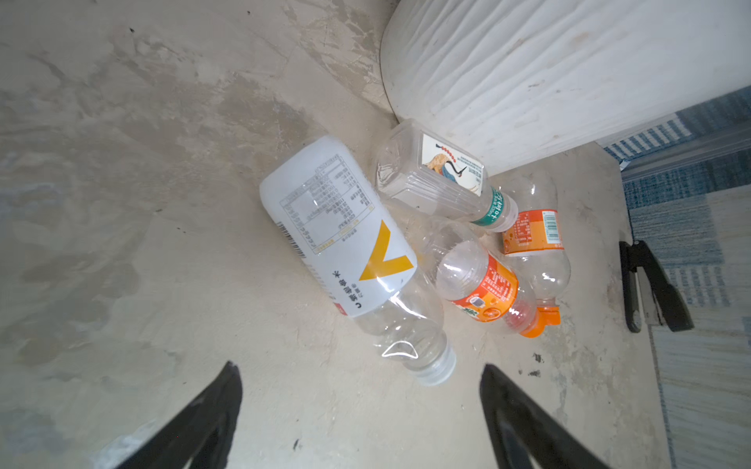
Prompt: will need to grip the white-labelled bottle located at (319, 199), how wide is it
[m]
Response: 0.060m

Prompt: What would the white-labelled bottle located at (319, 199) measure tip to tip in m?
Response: 0.179m

